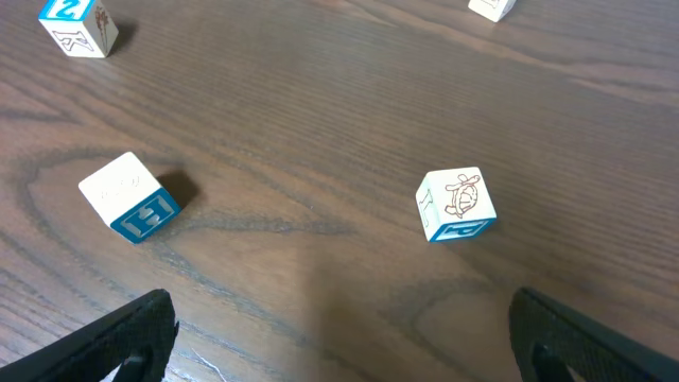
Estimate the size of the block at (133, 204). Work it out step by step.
True size: about 4.1 cm
Edge pixels: (104, 167), (154, 230)
Size in pixels = sqrt((154 - 104)^2 + (230 - 167)^2) = 80 px
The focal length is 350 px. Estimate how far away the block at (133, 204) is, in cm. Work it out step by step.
Distance from the camera = focal length * true size / size in pixels = 350 * 4.1 / 80 = 17.9 cm
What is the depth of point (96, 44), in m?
0.237
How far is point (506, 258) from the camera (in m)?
0.192
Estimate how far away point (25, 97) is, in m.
0.231
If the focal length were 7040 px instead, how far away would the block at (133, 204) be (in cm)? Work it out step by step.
Distance from the camera = focal length * true size / size in pixels = 7040 * 4.1 / 80 = 360.8 cm
